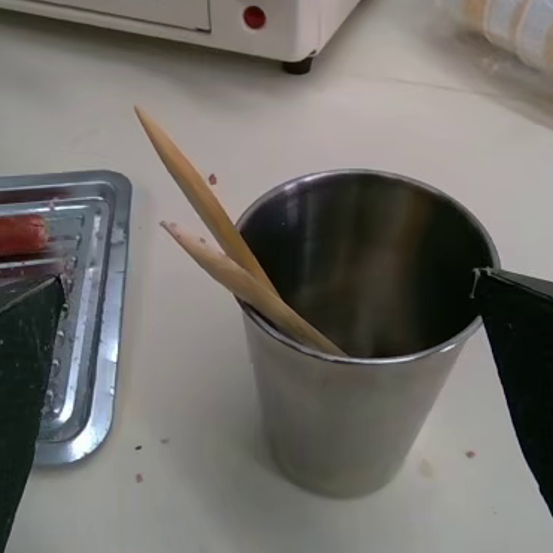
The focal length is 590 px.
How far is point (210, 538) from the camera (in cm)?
16.9
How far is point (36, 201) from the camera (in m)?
0.279
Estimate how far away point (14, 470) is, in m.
0.076
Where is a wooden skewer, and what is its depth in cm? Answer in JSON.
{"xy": [218, 266], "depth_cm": 12.8}
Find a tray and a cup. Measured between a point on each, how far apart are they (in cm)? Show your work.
Tray: at (85, 206), depth ≈ 27.3 cm
Cup: at (370, 252), depth ≈ 17.0 cm
Gap across the image ≈ 11.1 cm
Depth gap = 27.3 − 17.0 = 10.3 cm
Total distance = √(gap across the image² + depth gap²) = √(11.1² + 10.3²) = 15.1 cm
